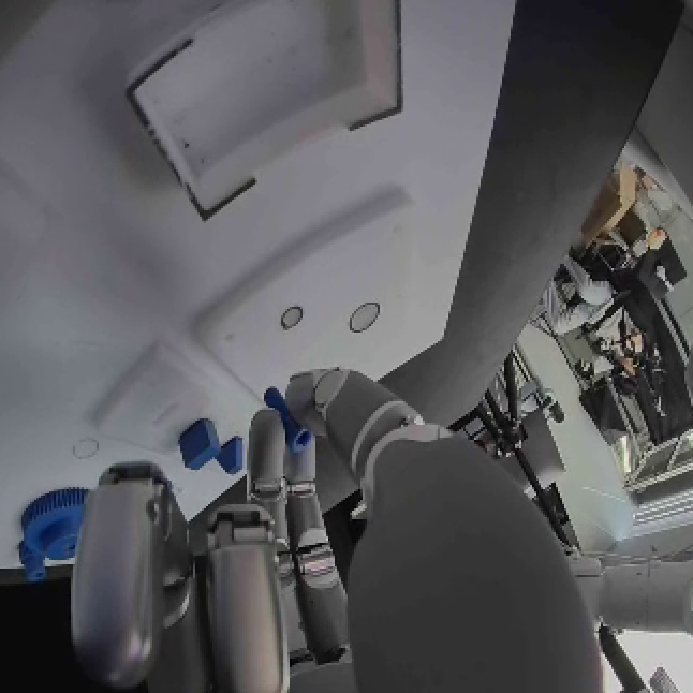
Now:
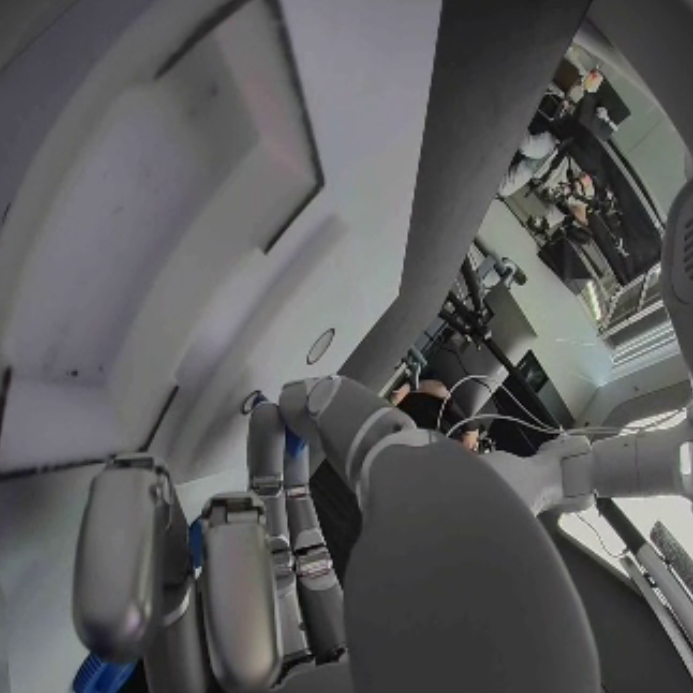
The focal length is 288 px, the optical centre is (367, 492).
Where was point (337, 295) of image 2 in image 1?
[390, 271]
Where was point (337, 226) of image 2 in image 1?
[402, 197]
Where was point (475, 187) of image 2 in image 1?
[527, 268]
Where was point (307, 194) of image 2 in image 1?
[387, 109]
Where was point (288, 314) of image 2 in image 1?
[347, 247]
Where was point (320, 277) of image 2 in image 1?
[380, 234]
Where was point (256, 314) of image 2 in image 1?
[323, 222]
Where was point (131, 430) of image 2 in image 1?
[212, 179]
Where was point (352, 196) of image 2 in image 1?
[420, 179]
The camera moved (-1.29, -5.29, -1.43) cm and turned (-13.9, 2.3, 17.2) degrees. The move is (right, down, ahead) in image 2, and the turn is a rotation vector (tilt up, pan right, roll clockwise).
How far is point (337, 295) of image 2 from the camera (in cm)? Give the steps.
Match in image 1: (390, 271)
Lens distortion: too large to triangulate
Depth by eye ≈ 13.3 cm
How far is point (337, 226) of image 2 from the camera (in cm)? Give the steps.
Match in image 1: (402, 197)
Lens distortion: too large to triangulate
Depth by eye ≈ 9.4 cm
